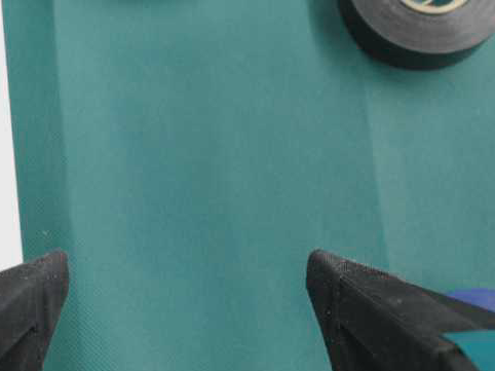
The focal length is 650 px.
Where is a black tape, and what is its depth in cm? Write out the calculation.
Position in the image: (417, 25)
Edge pixels: (351, 35), (492, 35)
Apparent span = 492 - 351 = 141 px
Actual span ≈ 5.5 cm
Depth = focal length · actual span / apparent span = 650 · 5.5 / 141 = 25.4 cm
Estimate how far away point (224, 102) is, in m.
0.280
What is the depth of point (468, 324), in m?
0.106
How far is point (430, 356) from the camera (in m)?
0.097
